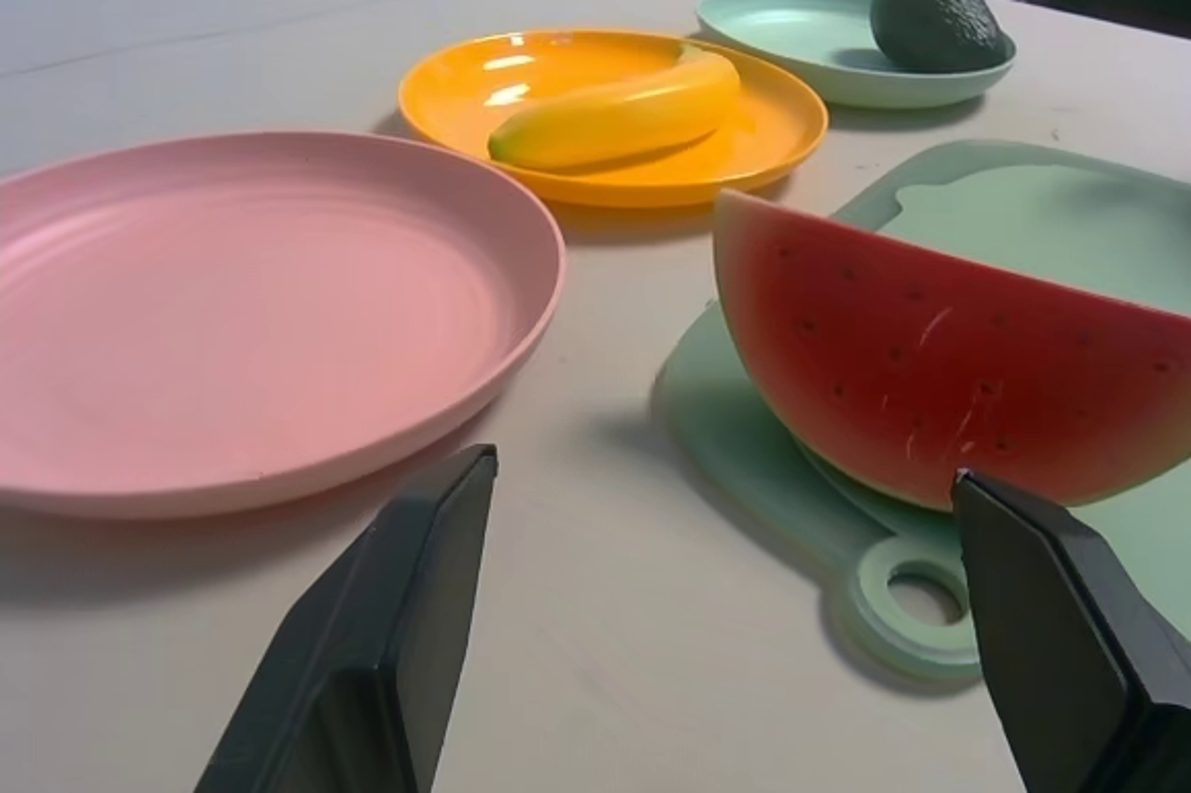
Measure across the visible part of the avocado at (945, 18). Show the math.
True size ≈ 7.6 cm
Edge pixels: (871, 18), (994, 18)
Size in pixels = 994 - 871 = 123 px
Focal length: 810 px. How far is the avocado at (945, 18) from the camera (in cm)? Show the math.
Depth = focal length × true size / size in pixels = 810 × 7.6 / 123 = 50.0 cm
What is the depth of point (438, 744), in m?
0.098
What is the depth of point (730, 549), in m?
0.211
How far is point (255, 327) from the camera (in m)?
0.258
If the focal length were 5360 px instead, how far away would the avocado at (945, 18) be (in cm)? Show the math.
Depth = focal length × true size / size in pixels = 5360 × 7.6 / 123 = 331.2 cm
